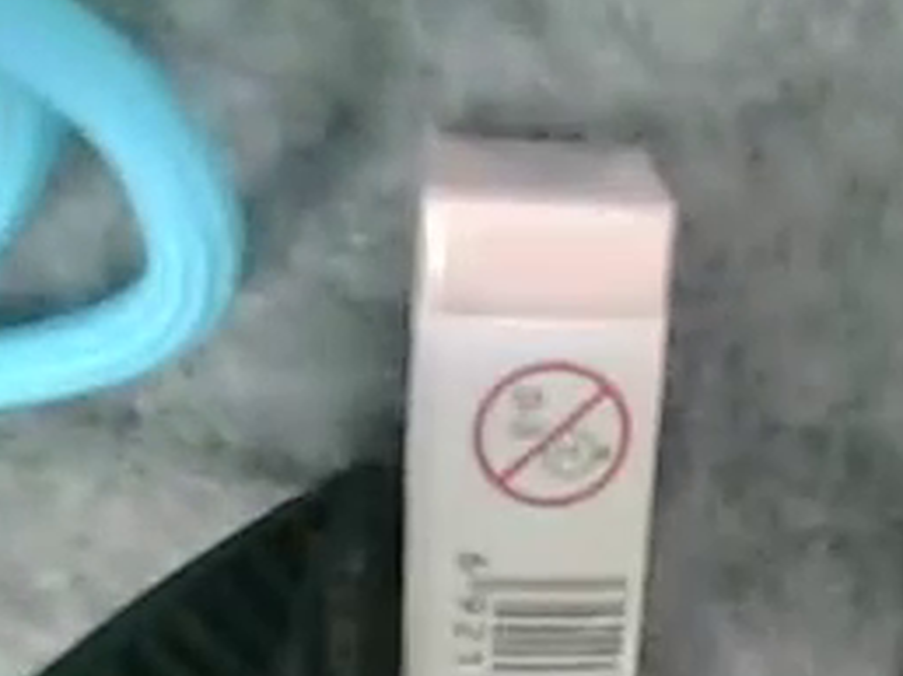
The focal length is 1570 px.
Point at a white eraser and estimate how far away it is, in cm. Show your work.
Position in the image: (544, 239)
Edges: (409, 557), (646, 572)
Apparent size = √((646 − 409)² + (572 − 557)²) = 237 px
Actual size ≈ 1.6 cm
Distance = focal length × actual size / apparent size = 1570 × 1.6 / 237 = 10.6 cm
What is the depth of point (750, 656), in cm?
12.1
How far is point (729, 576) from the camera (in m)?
0.119
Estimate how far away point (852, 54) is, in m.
0.106
